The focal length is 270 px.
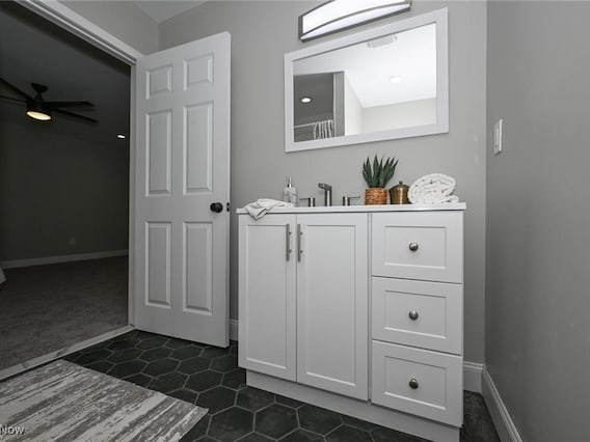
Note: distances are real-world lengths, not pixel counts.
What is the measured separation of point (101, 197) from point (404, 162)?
656 centimetres

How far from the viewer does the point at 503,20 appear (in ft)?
3.67

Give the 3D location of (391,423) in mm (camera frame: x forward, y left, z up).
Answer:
(1087, -393, -830)

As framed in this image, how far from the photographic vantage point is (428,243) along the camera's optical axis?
39.7 inches

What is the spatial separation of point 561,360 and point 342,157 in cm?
127

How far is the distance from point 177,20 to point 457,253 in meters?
2.70

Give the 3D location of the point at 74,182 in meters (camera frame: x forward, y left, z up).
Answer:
(5.40, 4.39, 0.78)

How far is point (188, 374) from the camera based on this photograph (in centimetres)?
148

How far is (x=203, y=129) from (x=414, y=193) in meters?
1.43

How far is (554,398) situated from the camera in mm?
700

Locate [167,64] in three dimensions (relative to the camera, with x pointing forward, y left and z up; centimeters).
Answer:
(199, 94, 116)

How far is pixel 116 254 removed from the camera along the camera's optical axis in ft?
20.6

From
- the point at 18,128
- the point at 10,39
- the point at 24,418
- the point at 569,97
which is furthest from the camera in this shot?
the point at 18,128

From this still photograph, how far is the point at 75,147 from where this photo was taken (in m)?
5.41

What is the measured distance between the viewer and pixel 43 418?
1.11m

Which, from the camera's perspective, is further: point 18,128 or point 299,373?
point 18,128

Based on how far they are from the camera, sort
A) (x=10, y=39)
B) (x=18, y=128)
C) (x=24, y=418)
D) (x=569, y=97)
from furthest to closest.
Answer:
1. (x=18, y=128)
2. (x=10, y=39)
3. (x=24, y=418)
4. (x=569, y=97)

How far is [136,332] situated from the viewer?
6.70 feet

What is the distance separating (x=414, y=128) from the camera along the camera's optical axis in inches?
56.4

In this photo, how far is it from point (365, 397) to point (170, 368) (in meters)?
1.09

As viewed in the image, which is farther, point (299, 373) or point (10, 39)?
point (10, 39)

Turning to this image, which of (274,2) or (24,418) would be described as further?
(274,2)

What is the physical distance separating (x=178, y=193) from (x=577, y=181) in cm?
199
